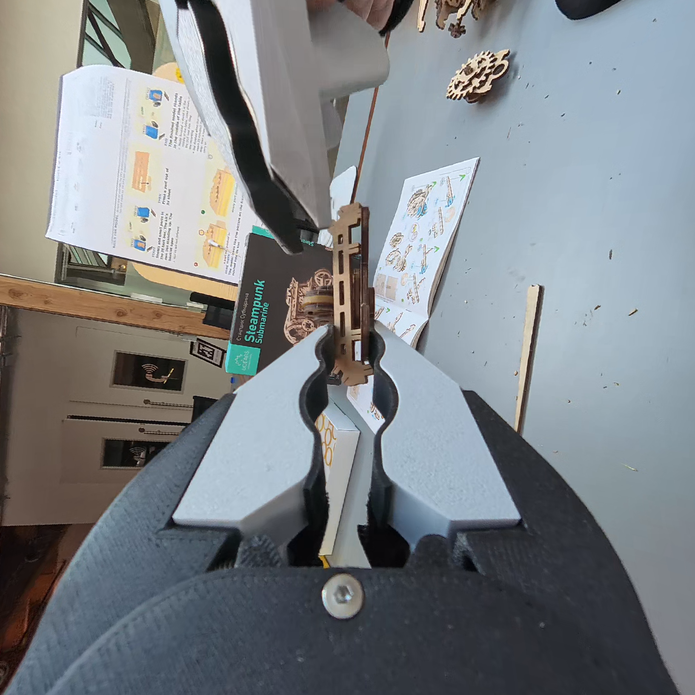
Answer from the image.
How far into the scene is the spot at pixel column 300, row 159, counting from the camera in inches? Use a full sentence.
The distance from the camera to the spot at pixel column 300, row 159 comes out to 4.4 in.
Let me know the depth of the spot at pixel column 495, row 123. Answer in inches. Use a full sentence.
From where the picture was taken, the spot at pixel column 495, row 123 is about 12.0 in away.
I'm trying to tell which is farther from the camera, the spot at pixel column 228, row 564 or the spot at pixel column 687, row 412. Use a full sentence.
Looking at the spot at pixel column 228, row 564 and the spot at pixel column 687, row 412, the one further back is the spot at pixel column 687, row 412.
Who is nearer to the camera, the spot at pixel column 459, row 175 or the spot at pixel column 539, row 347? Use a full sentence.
For the spot at pixel column 459, row 175 versus the spot at pixel column 539, row 347, closer to the camera is the spot at pixel column 539, row 347.
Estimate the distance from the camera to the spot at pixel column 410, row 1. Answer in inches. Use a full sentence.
The camera sees the spot at pixel column 410, row 1 at a depth of 6.3 in.
